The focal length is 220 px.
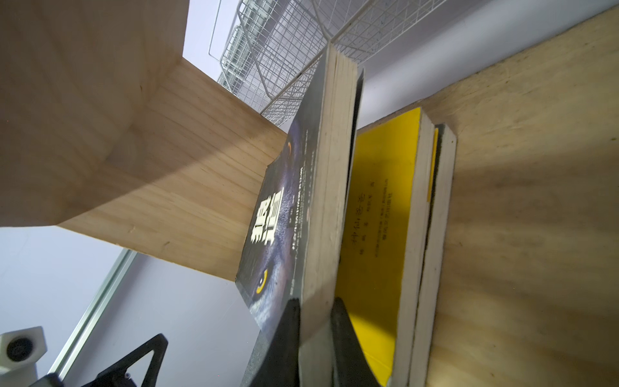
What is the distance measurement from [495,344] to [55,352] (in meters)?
0.752

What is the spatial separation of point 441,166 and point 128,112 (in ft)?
0.870

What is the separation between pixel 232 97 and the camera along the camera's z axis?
0.284 metres

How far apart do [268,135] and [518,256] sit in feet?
0.912

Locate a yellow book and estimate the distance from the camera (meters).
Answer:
(378, 218), 0.133 meters

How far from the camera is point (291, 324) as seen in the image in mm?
75

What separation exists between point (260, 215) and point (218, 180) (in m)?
0.081

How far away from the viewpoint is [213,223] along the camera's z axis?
25.4 centimetres

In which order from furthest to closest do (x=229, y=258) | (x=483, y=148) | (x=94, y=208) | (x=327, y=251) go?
(x=229, y=258) → (x=94, y=208) → (x=483, y=148) → (x=327, y=251)

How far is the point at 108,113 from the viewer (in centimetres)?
17.2

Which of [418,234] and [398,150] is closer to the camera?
[418,234]

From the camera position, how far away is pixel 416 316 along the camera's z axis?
0.109 metres

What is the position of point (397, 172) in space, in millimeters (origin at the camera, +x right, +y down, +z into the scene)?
(52, -8, 134)

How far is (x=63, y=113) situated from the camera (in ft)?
0.425

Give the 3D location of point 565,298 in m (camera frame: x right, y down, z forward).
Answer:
(0.099, 0.042, 0.085)

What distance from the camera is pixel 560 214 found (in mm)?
96

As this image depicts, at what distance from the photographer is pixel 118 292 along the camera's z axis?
1.651ft

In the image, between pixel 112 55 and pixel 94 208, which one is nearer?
pixel 112 55
